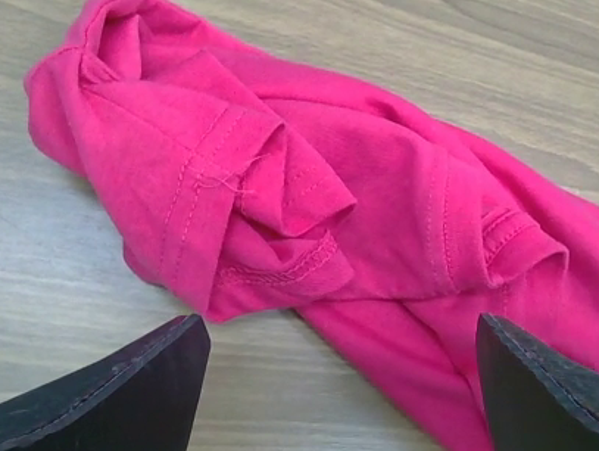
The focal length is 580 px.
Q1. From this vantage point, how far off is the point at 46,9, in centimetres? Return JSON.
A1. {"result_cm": 26.5}

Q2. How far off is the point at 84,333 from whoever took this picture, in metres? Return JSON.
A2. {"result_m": 0.247}

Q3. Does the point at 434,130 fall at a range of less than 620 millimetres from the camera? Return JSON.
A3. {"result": true}

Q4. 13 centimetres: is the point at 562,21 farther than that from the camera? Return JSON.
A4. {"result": true}

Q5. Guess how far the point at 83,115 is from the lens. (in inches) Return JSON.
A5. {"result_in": 8.3}

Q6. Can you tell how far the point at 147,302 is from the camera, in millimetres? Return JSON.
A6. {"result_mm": 254}

